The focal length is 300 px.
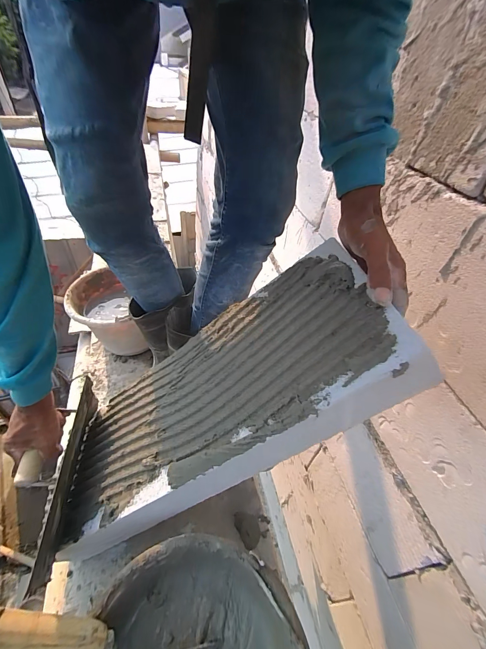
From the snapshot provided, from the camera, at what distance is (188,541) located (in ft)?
1.165

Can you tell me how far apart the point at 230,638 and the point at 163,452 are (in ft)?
0.733

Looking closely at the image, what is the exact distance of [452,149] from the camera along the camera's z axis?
1.233ft

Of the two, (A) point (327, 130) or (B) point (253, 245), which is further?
(B) point (253, 245)

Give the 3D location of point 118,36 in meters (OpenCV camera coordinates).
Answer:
(-0.140, -0.323, 0.333)

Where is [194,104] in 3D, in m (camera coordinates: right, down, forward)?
(-0.063, -0.282, 0.382)

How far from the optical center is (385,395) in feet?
0.932

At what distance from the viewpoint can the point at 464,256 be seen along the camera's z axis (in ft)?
1.224

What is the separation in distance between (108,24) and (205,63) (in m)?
0.108

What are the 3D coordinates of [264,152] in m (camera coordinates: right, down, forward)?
(0.027, -0.214, 0.369)

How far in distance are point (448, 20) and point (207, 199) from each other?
173.6 cm

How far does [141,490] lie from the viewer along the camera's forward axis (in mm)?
375

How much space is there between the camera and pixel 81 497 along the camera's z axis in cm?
43.7

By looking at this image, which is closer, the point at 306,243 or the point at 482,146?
the point at 482,146

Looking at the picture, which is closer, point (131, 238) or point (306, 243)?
point (131, 238)

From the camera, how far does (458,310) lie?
1.278ft

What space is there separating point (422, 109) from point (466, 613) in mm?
711

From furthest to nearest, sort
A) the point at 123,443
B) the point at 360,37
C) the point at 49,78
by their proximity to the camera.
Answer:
the point at 123,443
the point at 49,78
the point at 360,37

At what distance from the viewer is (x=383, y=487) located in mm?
566

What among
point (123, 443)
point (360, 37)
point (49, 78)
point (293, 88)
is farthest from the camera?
point (123, 443)

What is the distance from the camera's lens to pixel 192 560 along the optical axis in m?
0.389

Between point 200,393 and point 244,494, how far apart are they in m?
0.263

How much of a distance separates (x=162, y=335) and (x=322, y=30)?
18.81 inches
